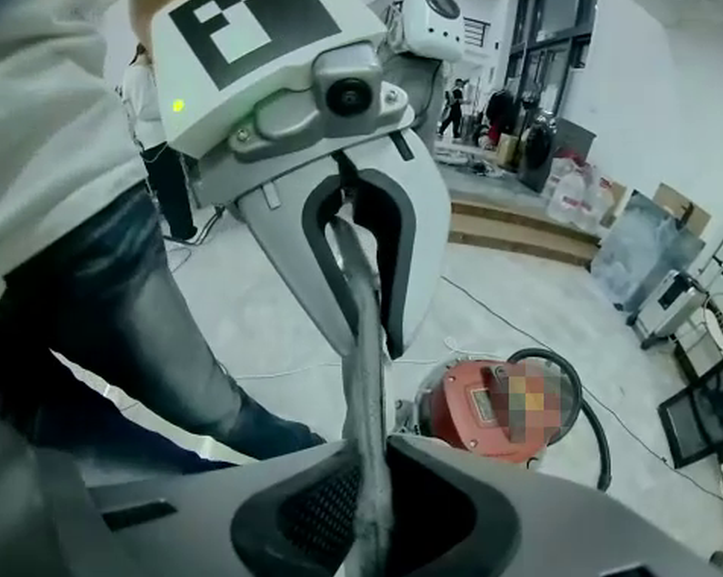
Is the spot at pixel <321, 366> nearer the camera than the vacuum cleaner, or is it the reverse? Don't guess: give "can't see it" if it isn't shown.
Going with the vacuum cleaner.
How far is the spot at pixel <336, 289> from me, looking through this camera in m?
0.118m, roughly.
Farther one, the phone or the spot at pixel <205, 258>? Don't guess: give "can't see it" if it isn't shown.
can't see it
